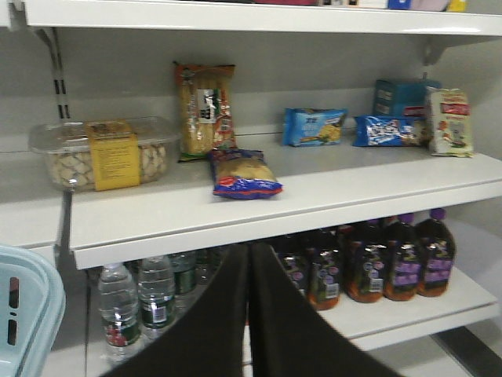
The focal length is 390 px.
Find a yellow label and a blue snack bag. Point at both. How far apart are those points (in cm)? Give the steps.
Yellow label: at (112, 137), depth ≈ 63.9 cm
Blue snack bag: at (309, 127), depth ≈ 91.7 cm
Difference across the image ≈ 36.9 cm
Depth difference = 91.7 - 63.9 = 27.8 cm
Total distance = √(difference across the image² + depth difference²) = √(36.9² + 27.8²) = 46.2 cm
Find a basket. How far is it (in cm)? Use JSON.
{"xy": [32, 292], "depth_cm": 36.9}
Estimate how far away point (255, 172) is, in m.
0.682
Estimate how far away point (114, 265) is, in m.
0.570
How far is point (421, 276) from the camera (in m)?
0.895
